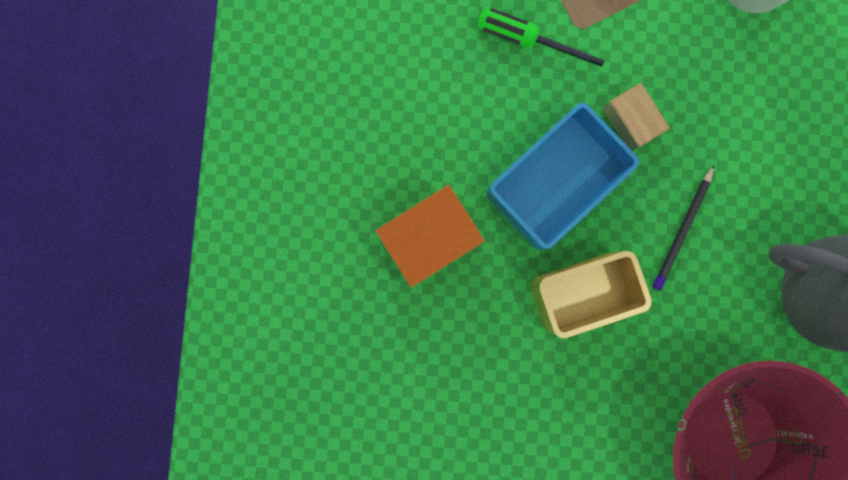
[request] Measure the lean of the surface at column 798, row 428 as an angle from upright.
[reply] Approximately 26°.
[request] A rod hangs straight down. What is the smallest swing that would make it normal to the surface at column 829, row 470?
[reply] Approximately 64°.
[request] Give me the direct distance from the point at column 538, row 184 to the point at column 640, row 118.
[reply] Approximately 3.4 in.
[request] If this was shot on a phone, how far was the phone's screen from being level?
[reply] Approximately 3°.
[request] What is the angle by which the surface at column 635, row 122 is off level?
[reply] Approximately 0°.
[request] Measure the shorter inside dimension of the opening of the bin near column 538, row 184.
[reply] Approximately 2.2 in.
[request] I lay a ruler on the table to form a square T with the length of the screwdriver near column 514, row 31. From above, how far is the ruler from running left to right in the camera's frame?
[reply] Approximately 69°.
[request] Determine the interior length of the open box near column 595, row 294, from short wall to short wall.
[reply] Approximately 2.5 in.
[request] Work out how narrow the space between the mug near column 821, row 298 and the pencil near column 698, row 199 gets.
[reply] Approximately 2.2 in.
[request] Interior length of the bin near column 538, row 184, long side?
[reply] Approximately 3.5 in.
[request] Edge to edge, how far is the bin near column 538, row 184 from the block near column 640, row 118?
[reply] Approximately 0.3 in.
